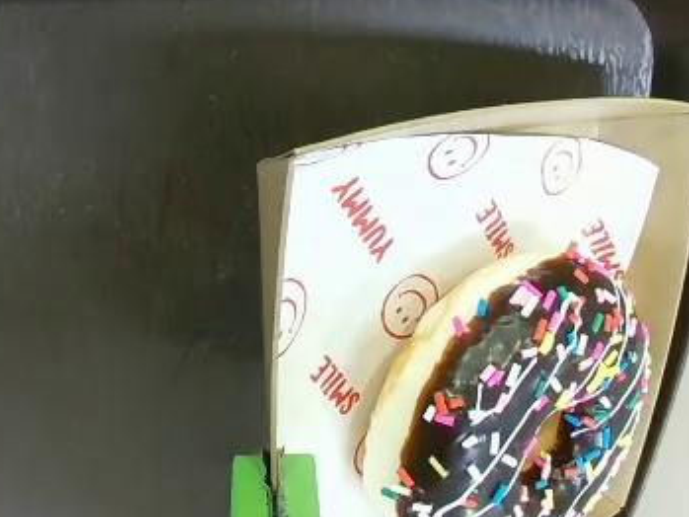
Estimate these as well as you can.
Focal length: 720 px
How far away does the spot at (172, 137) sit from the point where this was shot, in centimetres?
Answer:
20.1 centimeters
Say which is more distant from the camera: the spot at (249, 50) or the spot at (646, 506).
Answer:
the spot at (646, 506)
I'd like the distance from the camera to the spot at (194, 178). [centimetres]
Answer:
20.7 centimeters
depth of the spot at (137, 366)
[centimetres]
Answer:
22.9 centimeters
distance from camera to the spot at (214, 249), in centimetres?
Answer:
21.6 centimeters
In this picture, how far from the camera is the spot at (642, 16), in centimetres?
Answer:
20.1 centimeters
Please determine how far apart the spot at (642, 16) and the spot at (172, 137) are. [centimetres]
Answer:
14.8 centimeters
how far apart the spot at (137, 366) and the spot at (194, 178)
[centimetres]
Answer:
6.8 centimeters
